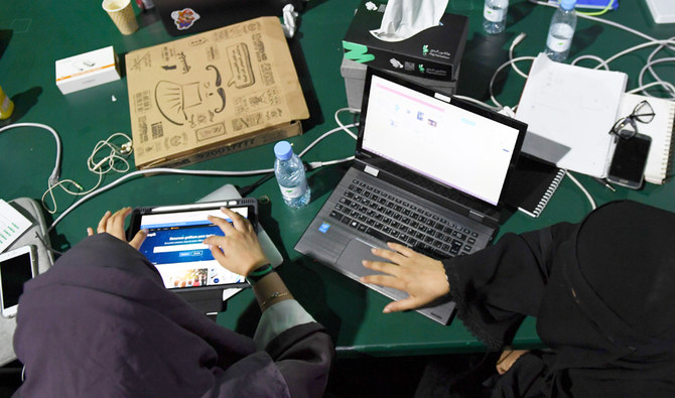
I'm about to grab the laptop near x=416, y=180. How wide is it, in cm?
30.7 centimetres.

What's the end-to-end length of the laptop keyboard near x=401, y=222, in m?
0.259 metres.

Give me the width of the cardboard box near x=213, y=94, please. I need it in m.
0.345 metres.

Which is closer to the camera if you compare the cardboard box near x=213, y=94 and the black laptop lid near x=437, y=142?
The black laptop lid.

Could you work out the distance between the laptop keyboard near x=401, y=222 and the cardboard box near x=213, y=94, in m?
0.475 metres.

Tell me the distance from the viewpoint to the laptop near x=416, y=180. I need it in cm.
131.3 centimetres.

